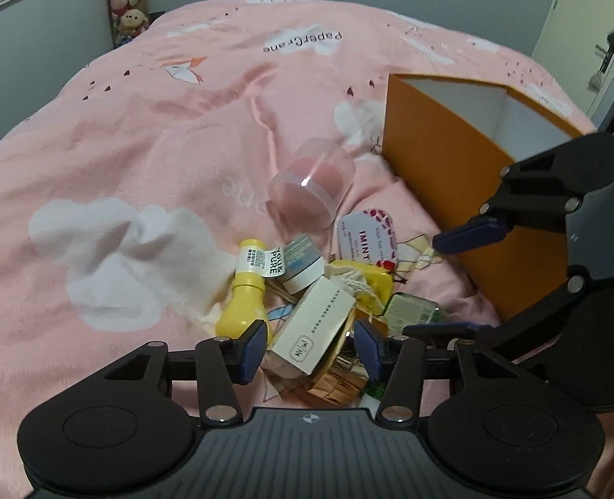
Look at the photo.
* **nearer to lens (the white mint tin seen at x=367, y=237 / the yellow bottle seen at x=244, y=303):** The yellow bottle
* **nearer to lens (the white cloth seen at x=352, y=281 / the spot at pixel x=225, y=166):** The white cloth seen at x=352, y=281
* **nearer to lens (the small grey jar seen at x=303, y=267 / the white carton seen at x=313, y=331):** The white carton
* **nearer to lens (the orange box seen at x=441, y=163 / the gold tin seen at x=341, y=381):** The gold tin
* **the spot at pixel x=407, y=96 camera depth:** 27.3 centimeters
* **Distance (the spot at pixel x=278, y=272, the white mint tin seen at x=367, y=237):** 7.9 centimeters
